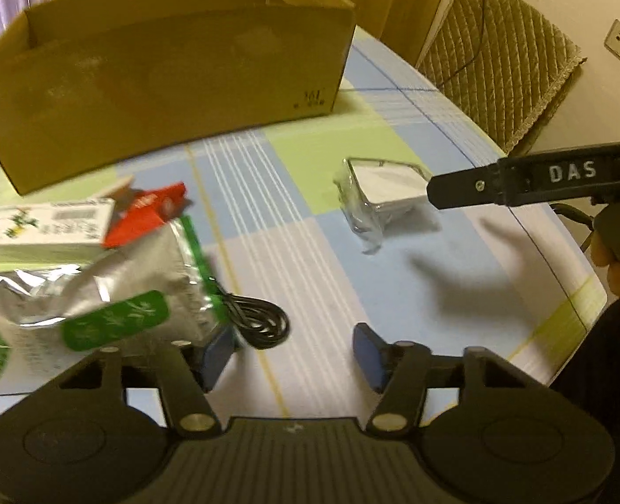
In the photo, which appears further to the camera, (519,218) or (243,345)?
(519,218)

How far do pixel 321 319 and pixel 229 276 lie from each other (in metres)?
0.067

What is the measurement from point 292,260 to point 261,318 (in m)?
0.053

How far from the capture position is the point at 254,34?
0.216 m

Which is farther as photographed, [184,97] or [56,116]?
[184,97]

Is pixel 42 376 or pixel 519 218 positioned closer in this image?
pixel 42 376

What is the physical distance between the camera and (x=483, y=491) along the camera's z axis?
38mm

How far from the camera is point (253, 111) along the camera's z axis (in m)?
0.287

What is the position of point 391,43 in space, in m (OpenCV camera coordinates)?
(0.264, -0.652, 0.861)

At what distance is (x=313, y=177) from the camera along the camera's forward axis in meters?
0.281

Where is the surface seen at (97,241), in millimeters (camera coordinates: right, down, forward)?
(-135, -6, 178)

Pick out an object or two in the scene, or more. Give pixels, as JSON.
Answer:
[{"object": "coiled black cable", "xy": [257, 319]}]

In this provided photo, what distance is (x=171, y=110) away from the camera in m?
0.239

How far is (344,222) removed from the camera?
25.8cm

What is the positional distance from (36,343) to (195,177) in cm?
18.1

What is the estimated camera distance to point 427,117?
1.260ft

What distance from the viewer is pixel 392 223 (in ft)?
0.876

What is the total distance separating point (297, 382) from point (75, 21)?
0.454 m
